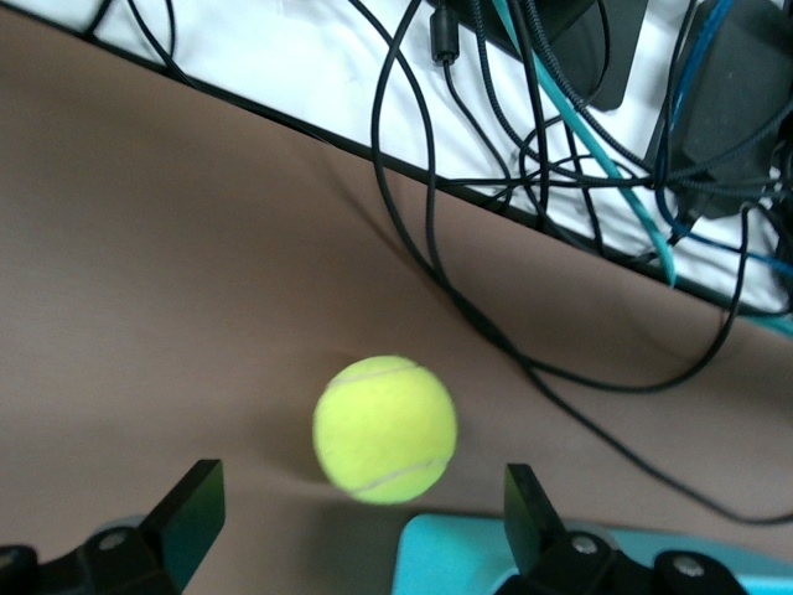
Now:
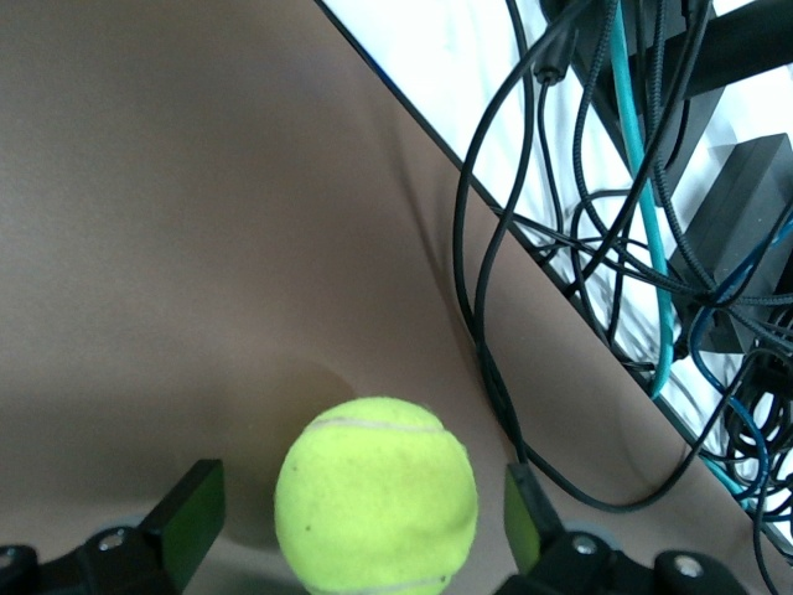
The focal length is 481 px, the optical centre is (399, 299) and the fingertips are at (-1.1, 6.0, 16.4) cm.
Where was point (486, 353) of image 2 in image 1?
[460, 298]
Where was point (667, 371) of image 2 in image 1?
[668, 254]
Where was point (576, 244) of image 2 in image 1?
[525, 182]
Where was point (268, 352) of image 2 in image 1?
[281, 352]
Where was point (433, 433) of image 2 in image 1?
[397, 371]
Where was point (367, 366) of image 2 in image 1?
[365, 339]
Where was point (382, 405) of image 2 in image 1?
[363, 363]
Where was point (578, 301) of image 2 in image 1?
[551, 226]
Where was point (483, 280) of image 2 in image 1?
[431, 239]
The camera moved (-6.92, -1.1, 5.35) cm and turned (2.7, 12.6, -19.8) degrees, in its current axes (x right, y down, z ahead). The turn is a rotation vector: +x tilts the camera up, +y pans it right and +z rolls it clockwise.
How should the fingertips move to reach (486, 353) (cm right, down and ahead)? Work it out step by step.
Same point in image 1: (460, 298)
Lens distortion: small
Corrected for the turn = (460, 298) rotated by (-2.7, -12.6, 19.8) degrees = (349, 323)
Disparity in x = 349 - 486 = -137 px
Pixels from centre = 349 - 399 = -50 px
Depth = (focal length * move right - pixels from centre * move ahead) / disparity = (481 * (-6.92) - (-50) * 5.35) / (-137) = (-3328.52 - (-267.5)) / (-137) = -3061.02 / (-137) = 22.3 cm
Right of the camera = (x - centre x) * depth / focal length = (486 - 399) * 22.3 / 481 = 4.0 cm
Down from the camera = (y - centre y) * depth / focal length = (353 - 299) * 22.3 / 481 = 2.5 cm
Offset = (right, down, depth) - fingertips = (4.0, 2.5, 22.3) - (-1.1, 6.0, 16.4) = (5.1, -3.5, 5.9) cm
Between the fingers? no
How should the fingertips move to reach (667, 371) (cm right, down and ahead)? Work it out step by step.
Same point in image 1: (668, 254)
Lens distortion: small
Corrected for the turn = (668, 254) rotated by (-2.7, -12.6, 19.8) degrees = (540, 348)
Disparity in x = 540 - 667 = -127 px
Pixels from centre = 540 - 399 = 141 px
Depth = (focal length * move right - pixels from centre * move ahead) / disparity = (481 * (-6.92) - 141 * 5.35) / (-127) = (-3328.52 - 754.35) / (-127) = -4082.87 / (-127) = 32.1 cm
Right of the camera = (x - centre x) * depth / focal length = (667 - 399) * 32.1 / 481 = 17.9 cm
Down from the camera = (y - centre y) * depth / focal length = (371 - 299) * 32.1 / 481 = 4.8 cm
Offset = (right, down, depth) - fingertips = (17.9, 4.8, 32.1) - (-1.1, 6.0, 16.4) = (19.0, -1.2, 15.7) cm
Between the fingers? no
